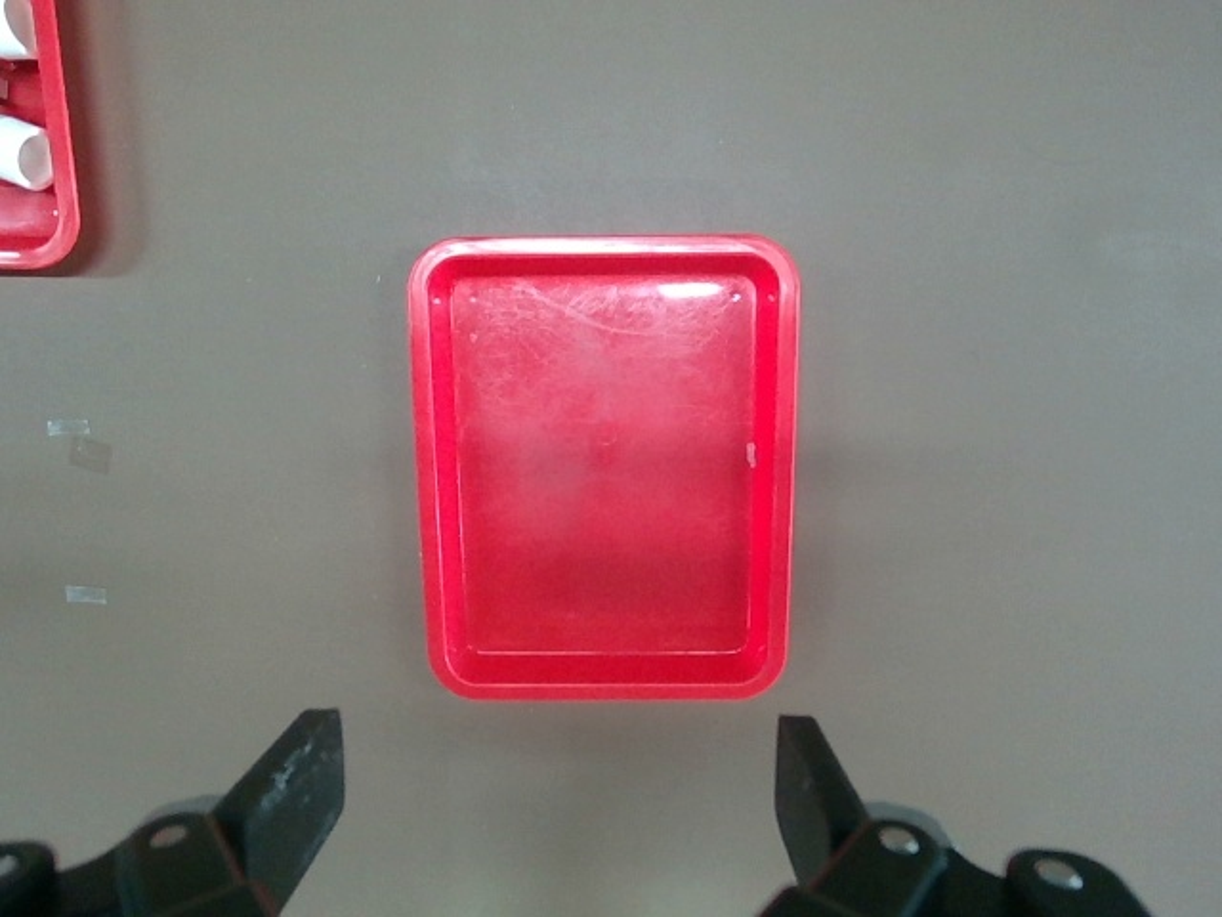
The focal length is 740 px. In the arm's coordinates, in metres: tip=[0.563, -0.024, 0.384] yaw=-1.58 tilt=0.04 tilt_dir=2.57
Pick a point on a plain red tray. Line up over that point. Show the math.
Plain red tray: at (602, 461)
Going straight down, the gripper lands at: (607, 462)
Error right in the picture ≈ -0.004 m
Error up in the picture ≈ 0.001 m
Picture right, in the arm's axes = (cos(yaw), sin(yaw)) = (cos(-1.58), sin(-1.58)) = (-0.009, -1.000)
Picture up, in the arm's axes = (-sin(yaw), cos(yaw)) = (1.000, -0.009)
Move = error right * picture right + error up * picture up = -0.004 * (-0.009, -1.000) + 0.001 * (1.000, -0.009) = (0.001, 0.004) m
New position = tip + move = (0.563, -0.024) + (0.001, 0.004) = (0.564, -0.020) m
Length of the move = sqrt(0.001^2 + 0.004^2) = 0.004 m
Lined up already (within 0.02 m)? 0.004 < 0.02, so yes
